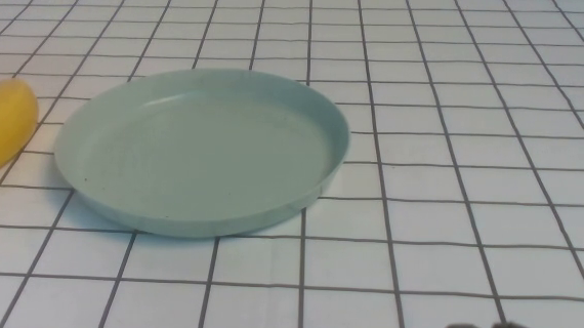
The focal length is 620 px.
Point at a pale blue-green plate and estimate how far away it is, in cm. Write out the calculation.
Pixel: (191, 152)
Opposite edges: (55, 153), (344, 153)
Apparent span = 344 - 55 = 289 px
Actual span ≈ 18.6 cm
Distance from the camera = focal length * actual span / apparent span = 620 * 18.6 / 289 = 39.9 cm
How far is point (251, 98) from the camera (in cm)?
47.6
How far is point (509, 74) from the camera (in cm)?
51.3
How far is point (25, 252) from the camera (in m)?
0.353
